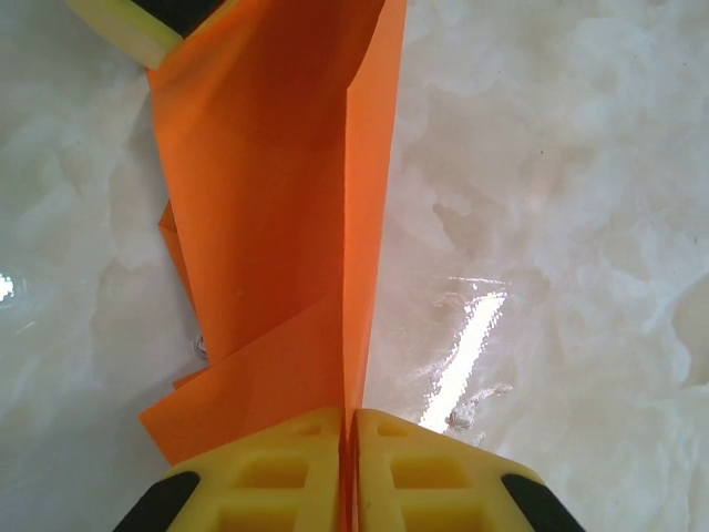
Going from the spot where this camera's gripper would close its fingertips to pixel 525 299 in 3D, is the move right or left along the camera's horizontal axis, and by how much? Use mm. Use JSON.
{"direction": "right", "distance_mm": 54}

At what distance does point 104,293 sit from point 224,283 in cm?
2.8

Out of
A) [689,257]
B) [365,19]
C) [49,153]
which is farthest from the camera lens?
[689,257]

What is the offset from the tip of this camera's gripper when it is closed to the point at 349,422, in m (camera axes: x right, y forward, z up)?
(0.000, 0.006, -0.001)

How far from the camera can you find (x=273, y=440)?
0.075m

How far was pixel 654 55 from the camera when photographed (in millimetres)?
161

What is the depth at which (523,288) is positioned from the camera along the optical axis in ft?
0.438

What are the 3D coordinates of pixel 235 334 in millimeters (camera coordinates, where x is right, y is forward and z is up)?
(-28, 109, -16)

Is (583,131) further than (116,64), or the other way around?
(583,131)

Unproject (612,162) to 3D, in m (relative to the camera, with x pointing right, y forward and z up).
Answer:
(0.092, 0.149, 0.037)

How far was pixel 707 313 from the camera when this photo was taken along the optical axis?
152mm

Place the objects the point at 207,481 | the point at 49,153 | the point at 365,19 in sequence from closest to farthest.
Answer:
the point at 207,481 < the point at 49,153 < the point at 365,19

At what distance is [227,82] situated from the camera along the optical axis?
4.60 inches

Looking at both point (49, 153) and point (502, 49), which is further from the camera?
point (502, 49)

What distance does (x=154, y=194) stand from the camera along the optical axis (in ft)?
0.357

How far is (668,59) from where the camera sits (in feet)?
0.534

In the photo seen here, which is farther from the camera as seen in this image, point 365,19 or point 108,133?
point 365,19

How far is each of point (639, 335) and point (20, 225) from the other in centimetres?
18.1

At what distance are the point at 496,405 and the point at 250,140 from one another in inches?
4.01

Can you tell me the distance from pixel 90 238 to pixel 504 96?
0.421ft

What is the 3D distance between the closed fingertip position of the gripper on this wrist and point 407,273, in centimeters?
4.8

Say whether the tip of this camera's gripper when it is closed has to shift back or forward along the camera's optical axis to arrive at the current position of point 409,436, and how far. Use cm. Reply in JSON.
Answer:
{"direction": "back", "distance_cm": 1.7}

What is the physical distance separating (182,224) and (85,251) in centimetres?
2.3

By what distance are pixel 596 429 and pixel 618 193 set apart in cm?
7.9

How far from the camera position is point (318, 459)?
69 millimetres

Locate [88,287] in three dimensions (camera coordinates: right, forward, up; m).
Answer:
(-0.061, 0.102, -0.004)

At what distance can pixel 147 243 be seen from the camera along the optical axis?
10.7 centimetres
